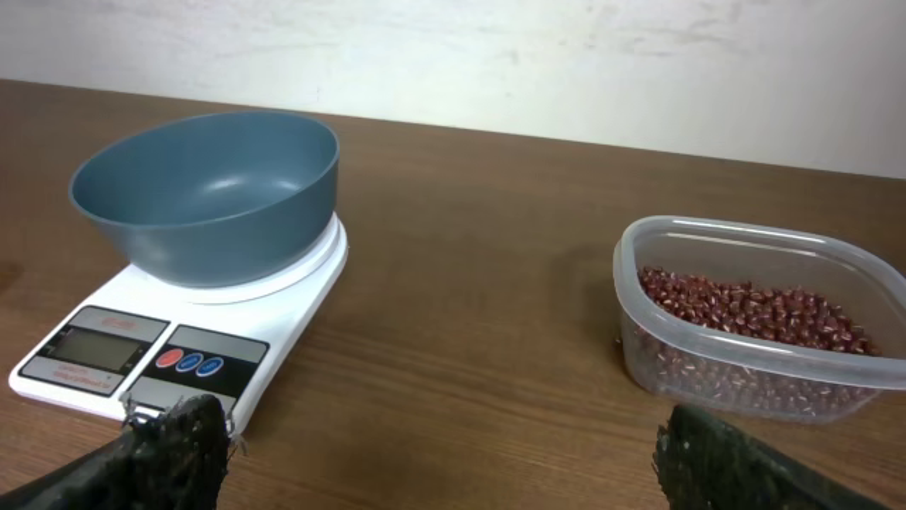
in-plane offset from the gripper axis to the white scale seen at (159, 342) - 18.5 centimeters left; 10.0 centimeters down
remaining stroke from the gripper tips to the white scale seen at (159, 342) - 16.8 centimeters
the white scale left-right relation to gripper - Left
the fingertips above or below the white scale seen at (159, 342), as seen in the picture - Below
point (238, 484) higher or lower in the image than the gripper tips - Lower
